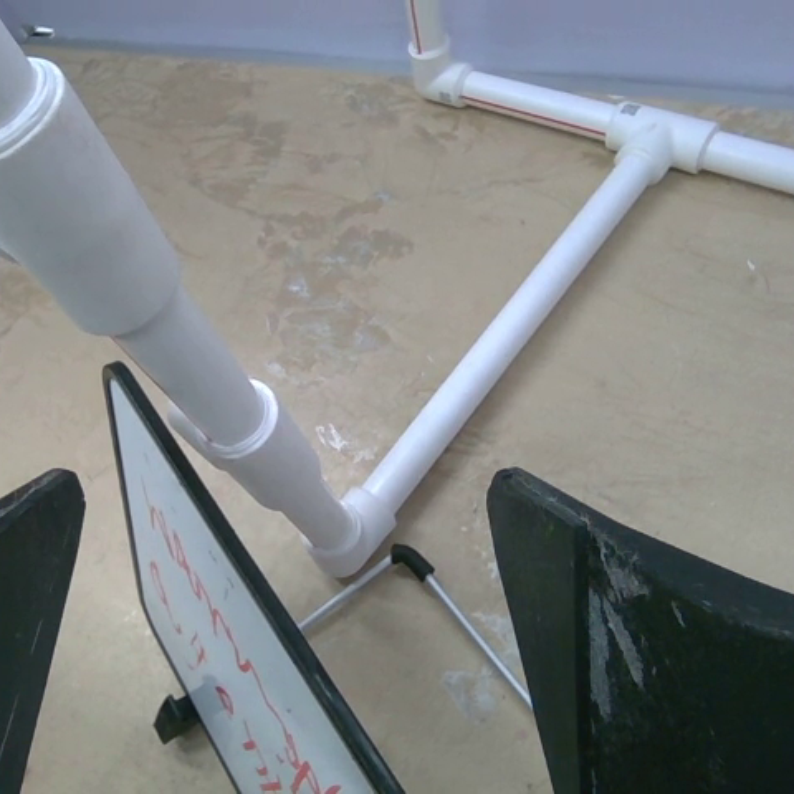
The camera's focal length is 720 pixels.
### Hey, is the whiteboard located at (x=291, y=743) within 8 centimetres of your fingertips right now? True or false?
false

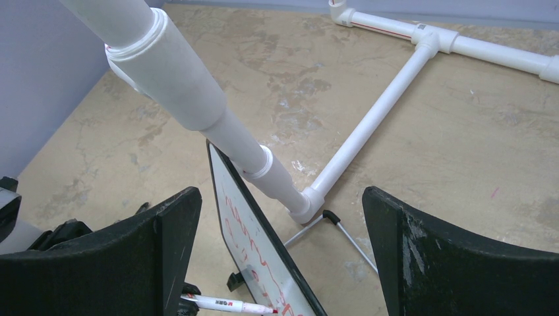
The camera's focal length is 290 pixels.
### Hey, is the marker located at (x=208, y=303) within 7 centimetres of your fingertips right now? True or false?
false

